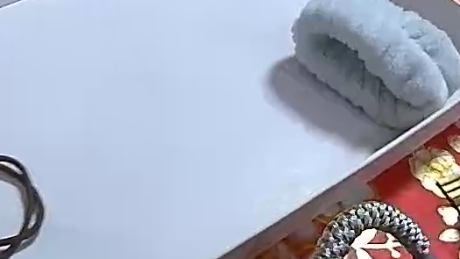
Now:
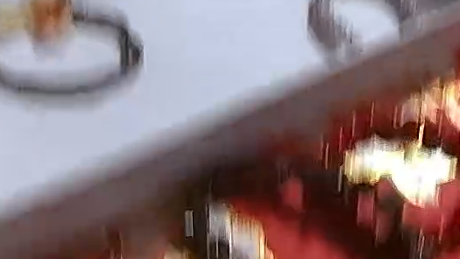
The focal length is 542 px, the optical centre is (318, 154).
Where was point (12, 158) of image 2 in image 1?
out of view
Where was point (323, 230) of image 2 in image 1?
out of view
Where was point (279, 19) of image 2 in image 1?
[186, 156]
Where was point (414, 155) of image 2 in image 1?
out of view
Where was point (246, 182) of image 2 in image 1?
out of view
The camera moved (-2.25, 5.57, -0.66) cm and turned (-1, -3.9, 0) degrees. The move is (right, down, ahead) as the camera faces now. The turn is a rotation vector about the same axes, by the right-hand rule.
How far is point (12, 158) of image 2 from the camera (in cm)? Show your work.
Match in image 1: out of view, so can't triangulate
Estimated depth ~ 16.1 cm
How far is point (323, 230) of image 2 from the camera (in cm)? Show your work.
Match in image 1: out of view, so can't triangulate
Estimated depth ~ 17.1 cm
